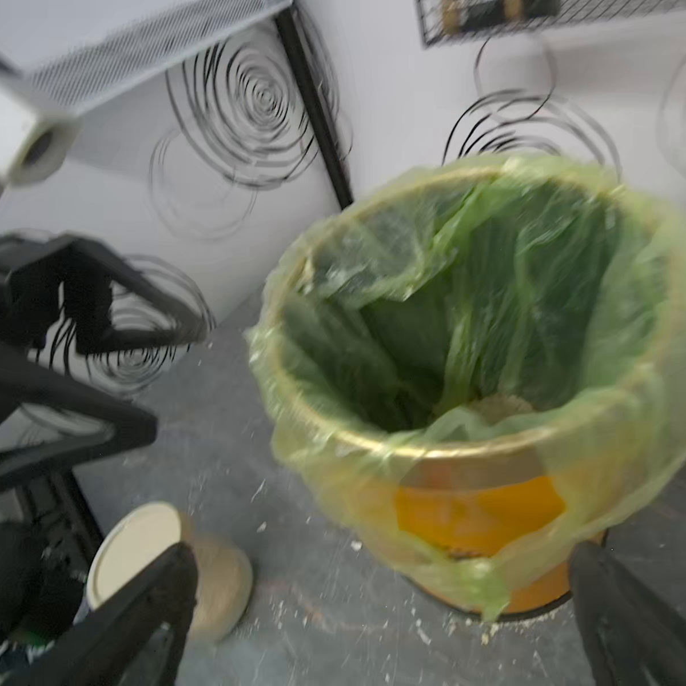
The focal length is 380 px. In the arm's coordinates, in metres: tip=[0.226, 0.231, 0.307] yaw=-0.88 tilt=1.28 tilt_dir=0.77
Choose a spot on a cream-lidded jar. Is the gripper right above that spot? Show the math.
Cream-lidded jar: pixel (126, 541)
Going straight down, the gripper lands: below the image
Gap right in the image ≈ -0.271 m
Gap up in the image ≈ 0.087 m
Image right, in the arm's axes = (cos(yaw), sin(yaw)) = (cos(-0.88), sin(-0.88)) = (0.637, -0.771)
Image up, in the arm's axes = (-sin(yaw), cos(yaw)) = (0.771, 0.637)
Move = gap right × image right + gap up × image up = -0.271 × (0.637, -0.771) + 0.087 × (0.771, 0.637) = (-0.106, 0.264) m
New position = tip + move = (0.226, 0.231) + (-0.106, 0.264) = (0.120, 0.495) m
Distance to move = √((-0.106)² + 0.264²) = 0.284 m
Lined up (within 0.02 m)? 0.284 ≥ 0.02, so no
